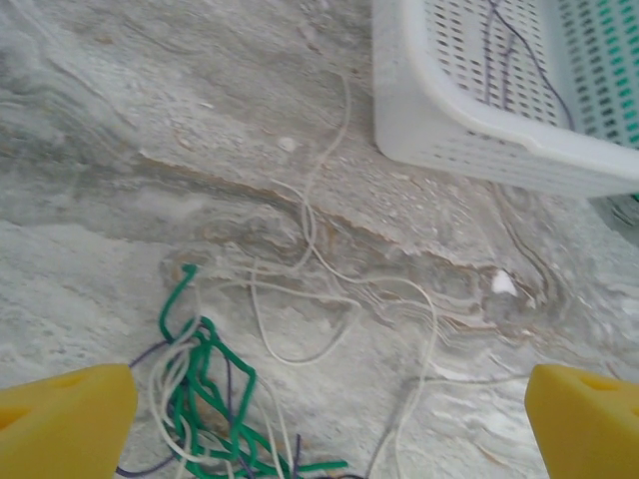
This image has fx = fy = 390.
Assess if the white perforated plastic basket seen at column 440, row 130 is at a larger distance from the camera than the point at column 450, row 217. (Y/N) N
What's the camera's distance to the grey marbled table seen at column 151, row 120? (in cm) roughly 22.2 centimeters
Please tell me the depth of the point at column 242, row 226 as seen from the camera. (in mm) roughly 223 millimeters
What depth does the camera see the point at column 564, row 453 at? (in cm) roughly 8.0 centimeters
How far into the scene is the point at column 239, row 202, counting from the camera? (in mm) roughly 226 millimeters
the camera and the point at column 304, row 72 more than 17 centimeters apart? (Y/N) Y
